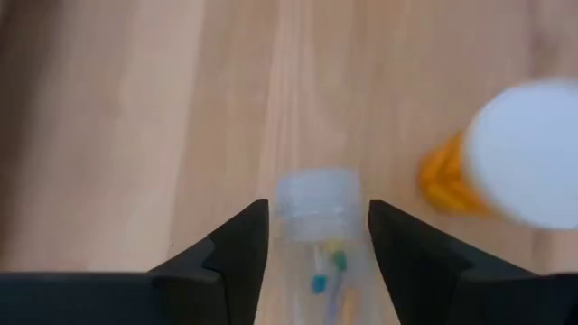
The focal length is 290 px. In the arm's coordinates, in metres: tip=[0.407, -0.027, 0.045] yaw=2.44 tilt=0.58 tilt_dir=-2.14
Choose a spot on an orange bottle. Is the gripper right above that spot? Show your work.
Orange bottle: pixel (506, 162)
Going straight down, the gripper lands at: (318, 220)
Gap right in the picture ≈ 0.054 m
Gap up in the picture ≈ 0.013 m
Picture right, in the arm's axes = (cos(yaw), sin(yaw)) = (cos(2.44), sin(2.44)) = (-0.764, 0.645)
Picture up, in the arm's axes = (-sin(yaw), cos(yaw)) = (-0.645, -0.764)
Move = gap right * picture right + gap up * picture up = 0.054 * (-0.764, 0.645) + 0.013 * (-0.645, -0.764) = (-0.050, 0.025) m
New position = tip + move = (0.407, -0.027) + (-0.050, 0.025) = (0.357, -0.002) m
Length of the move = sqrt((-0.050)^2 + 0.025^2) = 0.056 m
Lined up (within 0.02 m)? 0.056 >= 0.02, so no
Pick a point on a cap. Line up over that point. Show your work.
Cap: pixel (315, 191)
Going straight down, the gripper lands at: (318, 220)
Gap right in the picture ≈ -0.001 m
Gap up in the picture ≈ 0.015 m
Picture right, in the arm's axes = (cos(yaw), sin(yaw)) = (cos(2.44), sin(2.44)) = (-0.764, 0.645)
Picture up, in the arm's axes = (-sin(yaw), cos(yaw)) = (-0.645, -0.764)
Move = gap right * picture right + gap up * picture up = -0.001 * (-0.764, 0.645) + 0.015 * (-0.645, -0.764) = (-0.009, -0.012) m
New position = tip + move = (0.407, -0.027) + (-0.009, -0.012) = (0.398, -0.039) m
Length of the move = sqrt((-0.009)^2 + (-0.012)^2) = 0.015 m
Lined up before the move (within 0.02 m)? 0.015 < 0.02, so yes
